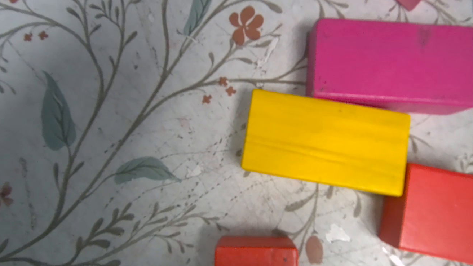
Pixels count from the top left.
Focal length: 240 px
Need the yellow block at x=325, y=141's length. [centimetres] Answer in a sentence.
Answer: It's about 5.8 centimeters long.
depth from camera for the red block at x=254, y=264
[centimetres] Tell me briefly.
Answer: Maybe 8.3 centimeters.
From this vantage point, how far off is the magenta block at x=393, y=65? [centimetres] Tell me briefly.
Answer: About 8.9 centimeters.
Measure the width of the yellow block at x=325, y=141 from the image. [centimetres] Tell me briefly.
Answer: Around 2.8 centimeters across.
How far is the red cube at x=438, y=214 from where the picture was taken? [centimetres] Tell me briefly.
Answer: Roughly 8.5 centimeters.
